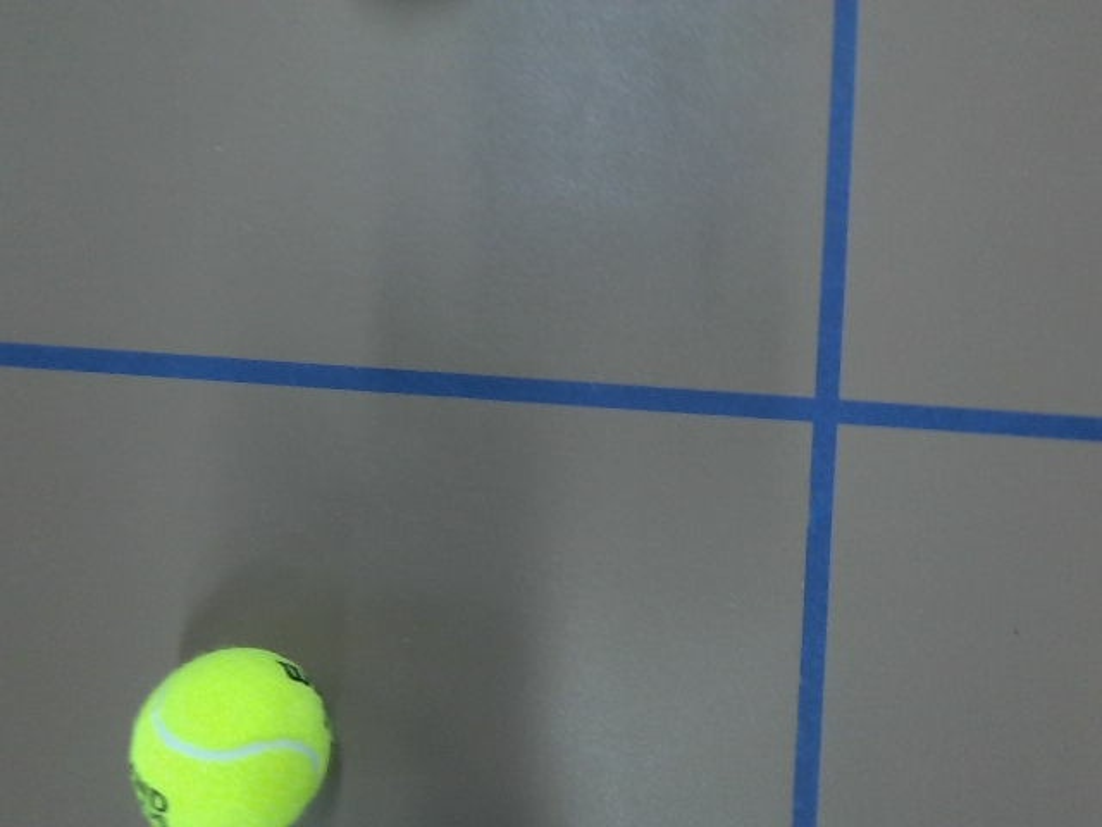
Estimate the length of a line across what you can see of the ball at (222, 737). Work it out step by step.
True span: about 6.8 cm
Opposite edges: (131, 737), (331, 737)
Apparent span = 331 - 131 = 200 px
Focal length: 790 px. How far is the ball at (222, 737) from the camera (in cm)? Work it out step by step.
Depth = focal length * true span / apparent span = 790 * 6.8 / 200 = 26.9 cm
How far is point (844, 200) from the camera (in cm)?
33.5
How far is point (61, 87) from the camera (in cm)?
34.1
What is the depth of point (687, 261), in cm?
33.5
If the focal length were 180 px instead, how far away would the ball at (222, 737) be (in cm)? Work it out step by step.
Depth = focal length * true span / apparent span = 180 * 6.8 / 200 = 6.1 cm
